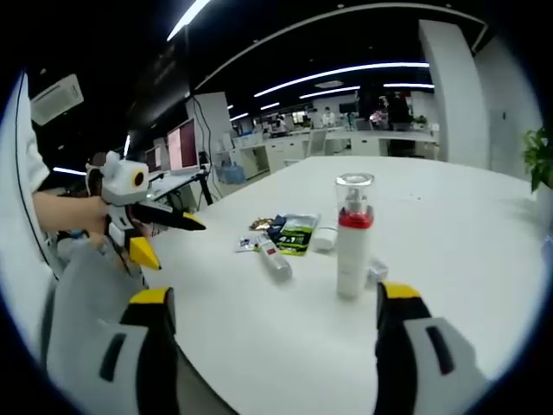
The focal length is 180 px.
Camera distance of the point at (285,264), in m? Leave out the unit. 0.275
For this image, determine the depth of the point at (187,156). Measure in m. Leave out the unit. 0.739
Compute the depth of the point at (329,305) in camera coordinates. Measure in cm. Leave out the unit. 21.5
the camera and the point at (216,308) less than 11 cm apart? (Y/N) N
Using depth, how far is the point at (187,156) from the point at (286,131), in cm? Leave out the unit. 462.4
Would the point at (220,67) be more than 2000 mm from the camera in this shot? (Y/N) Y
